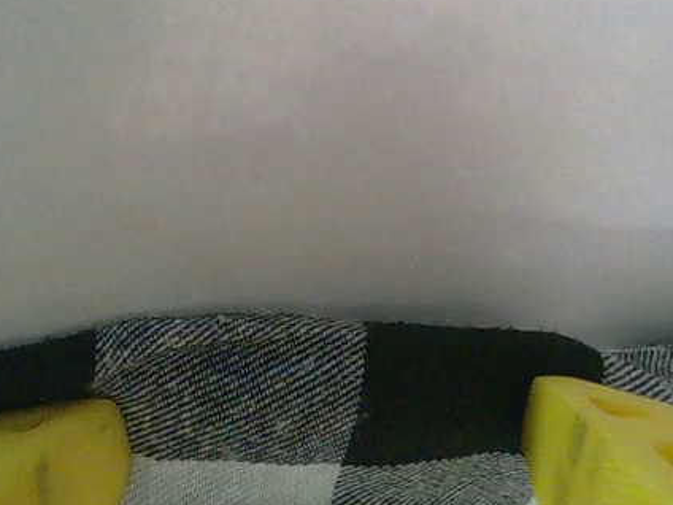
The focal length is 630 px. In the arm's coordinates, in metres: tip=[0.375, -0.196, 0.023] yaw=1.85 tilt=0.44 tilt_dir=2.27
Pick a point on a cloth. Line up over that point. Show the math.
Cloth: pixel (296, 437)
Spot straight below the gripper: (305, 411)
Offset right in the picture ≈ -0.002 m
Offset up in the picture ≈ -0.004 m
Picture right, in the arm's axes = (cos(yaw), sin(yaw)) = (cos(1.85), sin(1.85)) = (-0.276, 0.961)
Picture up, in the arm's axes = (-sin(yaw), cos(yaw)) = (-0.961, -0.276)
Move = offset right × picture right + offset up × picture up = -0.002 × (-0.276, 0.961) + (-0.004) × (-0.961, -0.276) = (0.004, -0.001) m
New position = tip + move = (0.375, -0.196) + (0.004, -0.001) = (0.379, -0.197) m
Length of the move = √(0.004² + (-0.001)²) = 0.004 m
Lined up already (within 0.02 m)? 0.004 < 0.02, so yes
